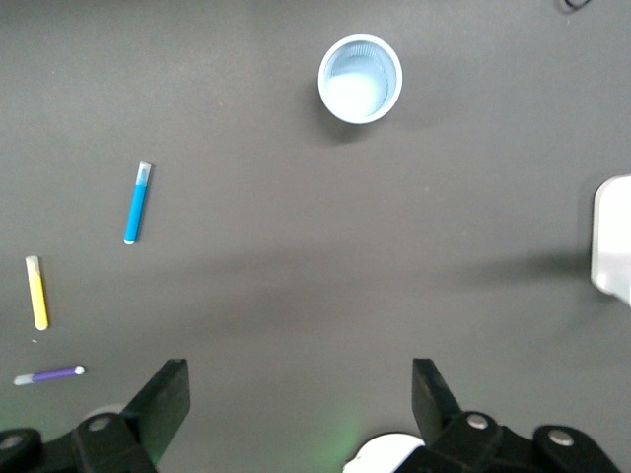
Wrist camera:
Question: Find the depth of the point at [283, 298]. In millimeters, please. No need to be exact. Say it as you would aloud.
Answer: six hundred eight millimetres

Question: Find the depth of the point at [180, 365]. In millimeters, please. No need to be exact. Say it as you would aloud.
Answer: one hundred forty-six millimetres

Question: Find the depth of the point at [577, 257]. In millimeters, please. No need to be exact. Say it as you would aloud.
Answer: five hundred fifty-one millimetres

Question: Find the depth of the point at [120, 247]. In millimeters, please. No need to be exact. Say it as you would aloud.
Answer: six hundred five millimetres

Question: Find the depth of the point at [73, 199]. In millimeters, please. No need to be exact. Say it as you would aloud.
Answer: five hundred eighty-seven millimetres

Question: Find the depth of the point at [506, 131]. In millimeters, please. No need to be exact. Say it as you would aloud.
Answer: five hundred seven millimetres

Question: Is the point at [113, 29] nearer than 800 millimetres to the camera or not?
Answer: yes

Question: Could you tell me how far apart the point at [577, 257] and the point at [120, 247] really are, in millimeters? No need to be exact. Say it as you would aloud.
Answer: six hundred ninety-five millimetres

